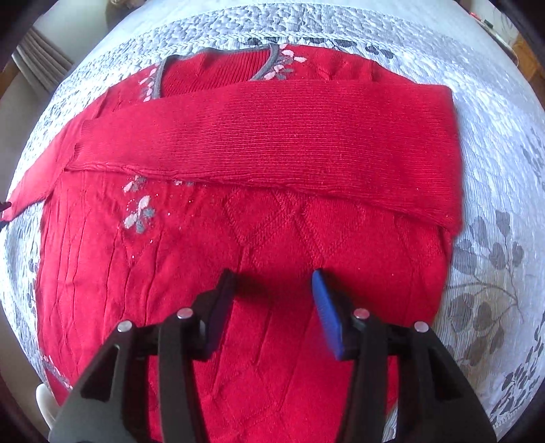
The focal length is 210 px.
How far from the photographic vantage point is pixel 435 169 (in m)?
0.117

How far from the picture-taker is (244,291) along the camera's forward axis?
0.406 feet

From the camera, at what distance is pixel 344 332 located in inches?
2.71

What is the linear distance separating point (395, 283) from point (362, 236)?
3.8cm

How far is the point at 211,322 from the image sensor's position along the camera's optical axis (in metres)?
0.076

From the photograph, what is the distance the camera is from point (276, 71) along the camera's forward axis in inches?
6.70

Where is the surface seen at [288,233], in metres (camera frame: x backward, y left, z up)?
(-0.129, -0.010, -0.006)

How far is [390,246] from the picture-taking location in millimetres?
116

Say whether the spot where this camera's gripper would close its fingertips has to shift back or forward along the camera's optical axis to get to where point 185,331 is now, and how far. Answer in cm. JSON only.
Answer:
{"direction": "back", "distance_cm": 6.1}

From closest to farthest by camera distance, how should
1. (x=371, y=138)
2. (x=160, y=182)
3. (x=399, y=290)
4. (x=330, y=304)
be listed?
(x=330, y=304) → (x=399, y=290) → (x=371, y=138) → (x=160, y=182)

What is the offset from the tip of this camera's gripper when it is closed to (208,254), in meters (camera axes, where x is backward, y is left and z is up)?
(-0.003, 0.044, 0.017)

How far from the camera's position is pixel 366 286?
113 millimetres

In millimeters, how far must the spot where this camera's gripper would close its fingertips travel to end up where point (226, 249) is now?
37

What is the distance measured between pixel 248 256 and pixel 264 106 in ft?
0.390

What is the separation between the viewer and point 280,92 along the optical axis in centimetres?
15.7

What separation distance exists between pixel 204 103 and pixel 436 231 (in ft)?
0.724

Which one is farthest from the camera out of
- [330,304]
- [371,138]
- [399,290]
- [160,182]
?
[160,182]

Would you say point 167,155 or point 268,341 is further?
point 167,155

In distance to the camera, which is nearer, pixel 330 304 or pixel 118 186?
pixel 330 304

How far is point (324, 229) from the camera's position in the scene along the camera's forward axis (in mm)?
126

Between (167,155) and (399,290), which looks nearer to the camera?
(399,290)

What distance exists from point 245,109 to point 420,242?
0.166m

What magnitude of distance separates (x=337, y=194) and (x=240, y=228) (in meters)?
0.066

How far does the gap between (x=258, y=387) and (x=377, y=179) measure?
0.158 metres

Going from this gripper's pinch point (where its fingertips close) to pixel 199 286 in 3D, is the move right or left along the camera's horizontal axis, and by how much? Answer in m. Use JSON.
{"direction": "left", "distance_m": 0.049}

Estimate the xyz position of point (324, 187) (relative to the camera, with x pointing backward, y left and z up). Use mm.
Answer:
(-125, -32, 22)

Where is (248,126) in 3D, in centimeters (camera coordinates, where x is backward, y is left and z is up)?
(-14.8, 1.9, 7.5)
